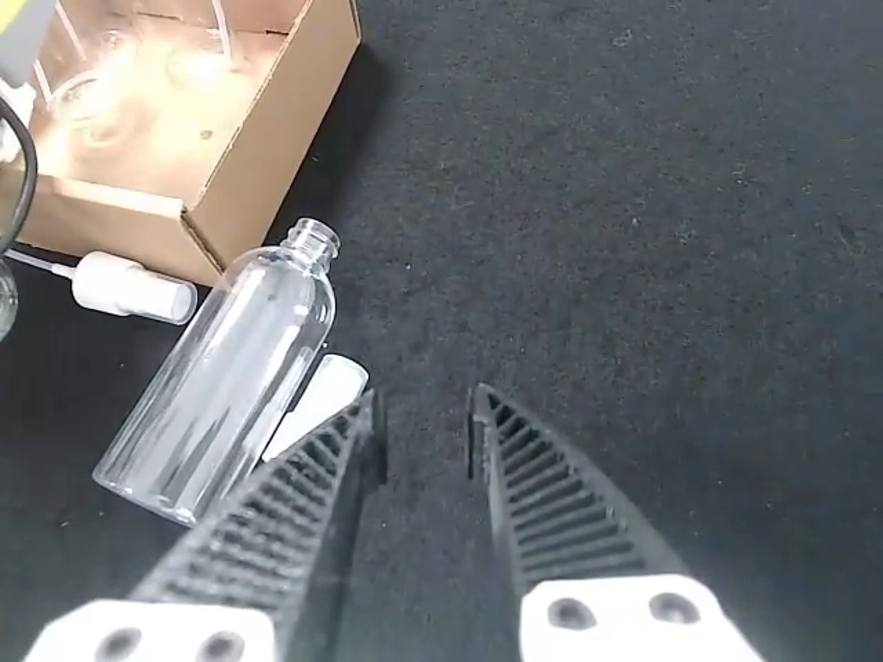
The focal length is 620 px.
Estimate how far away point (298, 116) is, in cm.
23.3
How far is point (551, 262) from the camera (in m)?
0.23
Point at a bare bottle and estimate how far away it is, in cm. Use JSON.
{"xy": [222, 379], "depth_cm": 18.8}
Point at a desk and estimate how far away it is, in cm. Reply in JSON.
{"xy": [662, 207], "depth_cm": 23.3}
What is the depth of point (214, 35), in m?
0.28
